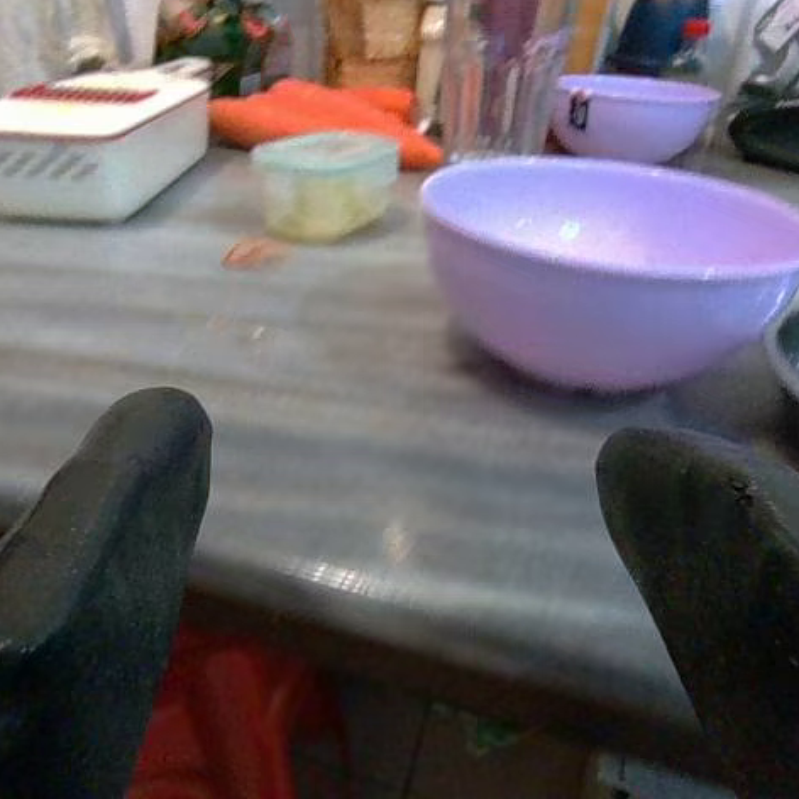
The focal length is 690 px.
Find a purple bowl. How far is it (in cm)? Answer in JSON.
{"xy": [615, 268], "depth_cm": 19.3}
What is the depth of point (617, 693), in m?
0.159
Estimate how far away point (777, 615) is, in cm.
6.4
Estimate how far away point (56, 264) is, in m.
0.346
